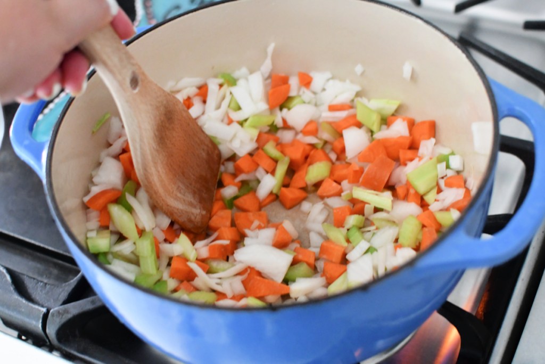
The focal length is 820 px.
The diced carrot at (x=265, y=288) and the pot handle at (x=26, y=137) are sixteen centimetres apart.
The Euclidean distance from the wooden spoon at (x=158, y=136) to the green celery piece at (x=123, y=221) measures six centimetres.
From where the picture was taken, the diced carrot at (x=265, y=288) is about forty-six centimetres away.
